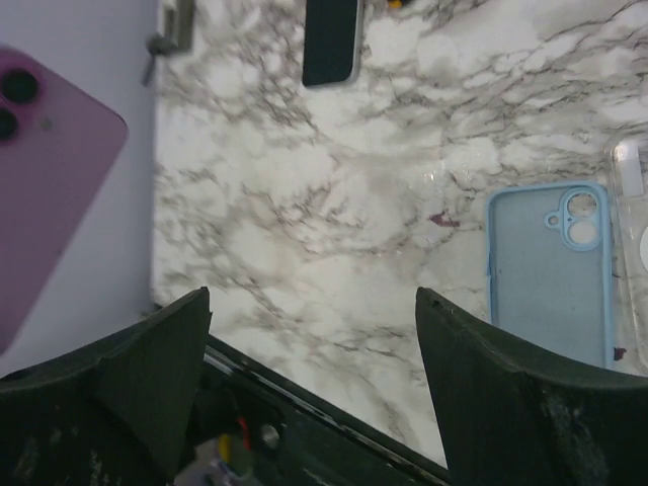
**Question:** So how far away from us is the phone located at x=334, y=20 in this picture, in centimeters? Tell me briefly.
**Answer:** Around 37.6 cm.

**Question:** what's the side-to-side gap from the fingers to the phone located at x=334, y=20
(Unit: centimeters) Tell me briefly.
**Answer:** 1.5 cm right, approximately.

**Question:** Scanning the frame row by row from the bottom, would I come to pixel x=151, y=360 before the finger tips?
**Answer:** Yes.

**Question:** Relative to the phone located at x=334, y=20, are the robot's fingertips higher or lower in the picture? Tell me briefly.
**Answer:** The robot's fingertips are lower in the picture.

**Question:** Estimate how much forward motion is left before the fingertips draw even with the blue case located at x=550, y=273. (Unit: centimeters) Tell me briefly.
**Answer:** Close to 7.9 cm.

